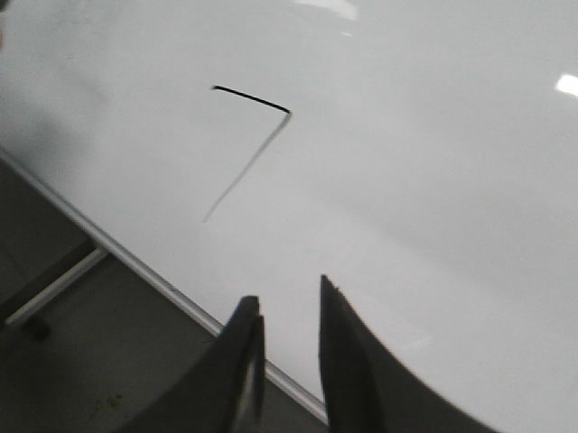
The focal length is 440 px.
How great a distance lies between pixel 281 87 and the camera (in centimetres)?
39.9

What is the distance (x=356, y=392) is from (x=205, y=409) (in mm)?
24

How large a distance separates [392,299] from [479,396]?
0.096 meters

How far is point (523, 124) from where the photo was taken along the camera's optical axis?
29.9 centimetres

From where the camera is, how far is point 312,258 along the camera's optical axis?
0.410 metres

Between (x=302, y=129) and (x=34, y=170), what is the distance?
44.3 centimetres

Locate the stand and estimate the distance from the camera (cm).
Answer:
[54, 289], 121.4 cm

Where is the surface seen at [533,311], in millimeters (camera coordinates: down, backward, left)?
(74, -315, -173)

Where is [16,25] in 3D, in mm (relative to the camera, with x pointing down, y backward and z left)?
(-240, -595, 358)

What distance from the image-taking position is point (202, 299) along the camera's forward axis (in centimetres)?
50.0

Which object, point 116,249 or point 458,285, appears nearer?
point 458,285

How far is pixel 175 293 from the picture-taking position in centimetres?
52.3

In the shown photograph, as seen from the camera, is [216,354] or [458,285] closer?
[216,354]

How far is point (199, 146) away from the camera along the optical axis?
18.26 inches

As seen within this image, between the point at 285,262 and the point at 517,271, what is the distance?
0.198 m

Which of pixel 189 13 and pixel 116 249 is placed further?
pixel 116 249

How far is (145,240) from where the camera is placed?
53.5 cm

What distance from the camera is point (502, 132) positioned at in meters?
0.306
